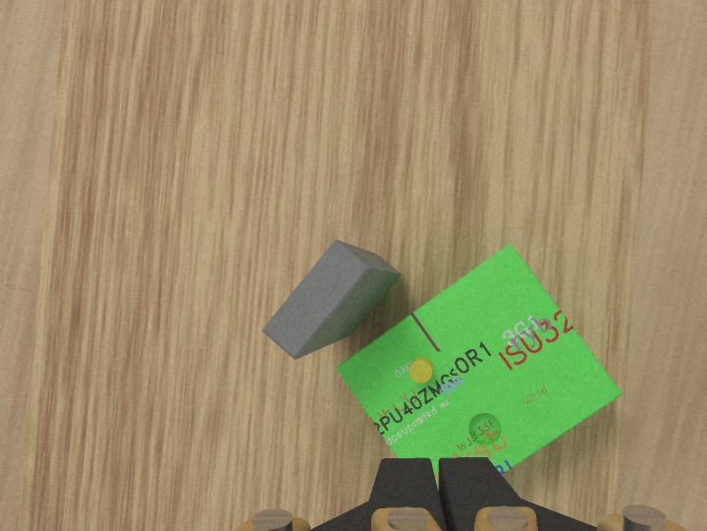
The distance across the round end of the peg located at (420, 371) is 0.8 cm.
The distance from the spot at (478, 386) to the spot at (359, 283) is 7.5 cm.
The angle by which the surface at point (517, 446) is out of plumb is 90 deg.
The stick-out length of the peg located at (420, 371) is 1.2 cm.
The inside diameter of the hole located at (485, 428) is 1.2 cm.
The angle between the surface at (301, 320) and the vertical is 90 deg.
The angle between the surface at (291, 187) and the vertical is 90 deg.
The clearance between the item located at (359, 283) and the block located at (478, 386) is 0.8 cm.
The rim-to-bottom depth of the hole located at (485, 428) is 0.5 cm.
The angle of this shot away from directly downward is 9 deg.
